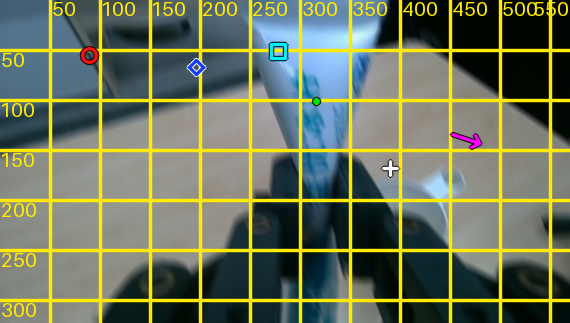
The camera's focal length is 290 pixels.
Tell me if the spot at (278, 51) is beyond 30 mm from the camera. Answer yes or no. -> yes
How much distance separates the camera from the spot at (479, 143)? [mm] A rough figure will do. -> 430
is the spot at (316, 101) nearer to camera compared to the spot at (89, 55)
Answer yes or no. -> yes
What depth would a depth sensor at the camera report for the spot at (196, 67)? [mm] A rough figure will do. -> 1592
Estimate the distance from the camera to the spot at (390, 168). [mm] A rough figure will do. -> 399
